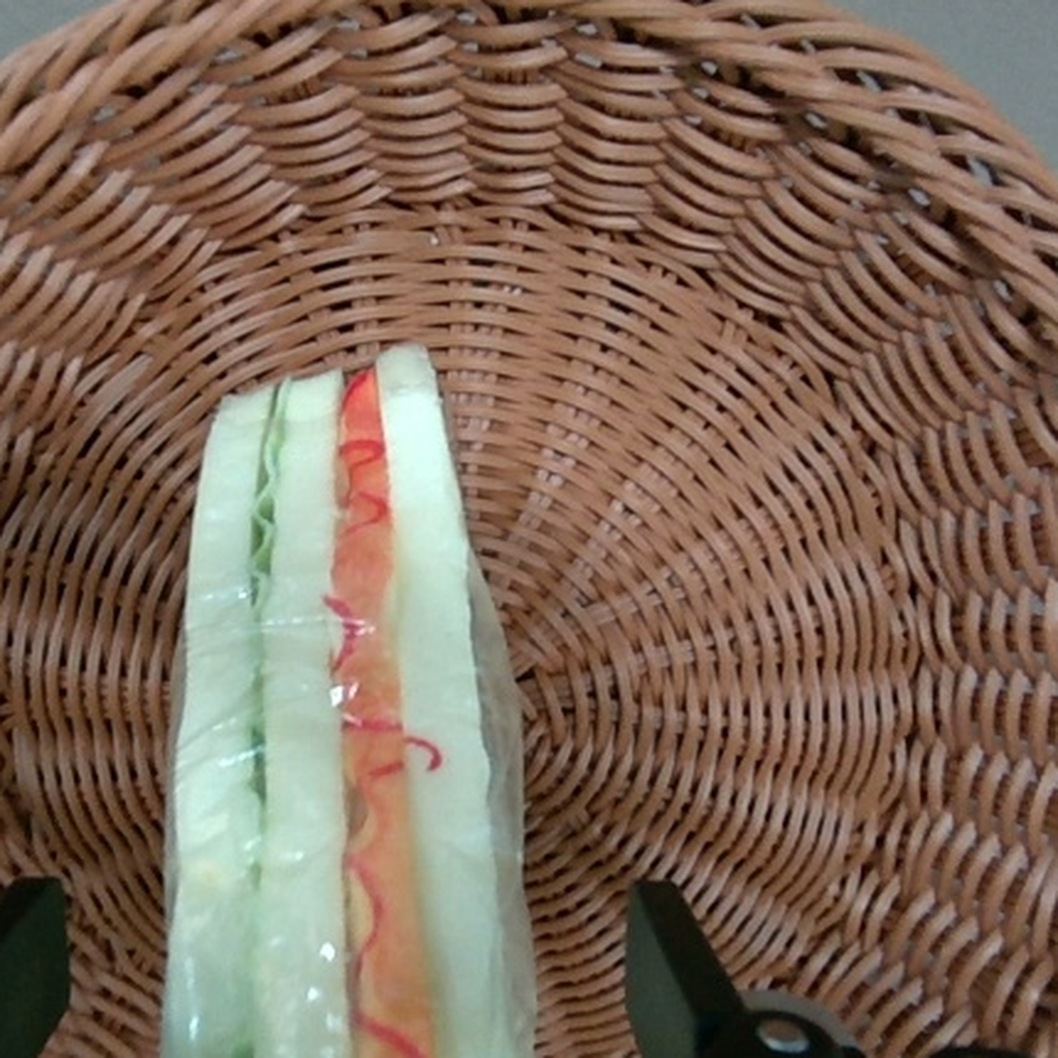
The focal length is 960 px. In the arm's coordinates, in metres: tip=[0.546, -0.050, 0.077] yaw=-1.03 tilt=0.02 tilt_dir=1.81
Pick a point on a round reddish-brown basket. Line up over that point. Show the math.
Round reddish-brown basket: pixel (830, 444)
Where the gripper would land: (354, 896)
Gap right in the picture ≈ 0.102 m
Gap up in the picture ≈ 0.075 m
Picture right, in the arm's axes = (cos(yaw), sin(yaw)) = (cos(-1.03), sin(-1.03)) = (0.515, -0.857)
Picture up, in the arm's axes = (-sin(yaw), cos(yaw)) = (0.857, 0.515)
Move = gap right × picture right + gap up × picture up = 0.102 × (0.515, -0.857) + 0.075 × (0.857, 0.515) = (0.117, -0.049) m
Target = tip + move = (0.546, -0.050) + (0.117, -0.049) = (0.663, -0.099) m
Distance to move = √(0.117² + (-0.049)²) = 0.127 m
Lined up before moving (within 0.02 m)? 0.127 ≥ 0.02, so no
